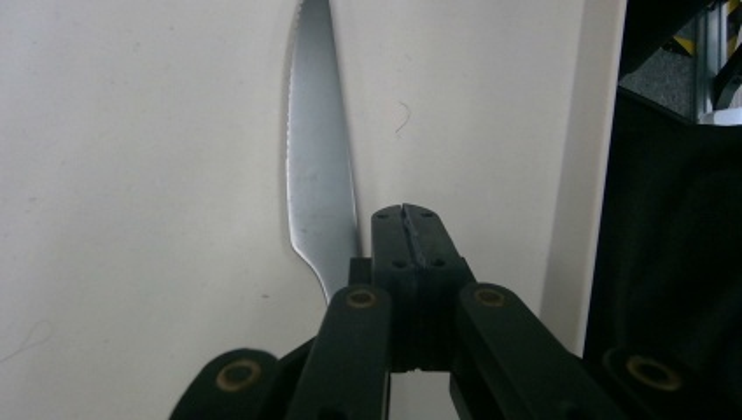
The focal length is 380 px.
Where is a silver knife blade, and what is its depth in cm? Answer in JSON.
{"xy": [322, 226], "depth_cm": 12.3}
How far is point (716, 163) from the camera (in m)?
0.211
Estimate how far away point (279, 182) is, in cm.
12.3
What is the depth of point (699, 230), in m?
0.186
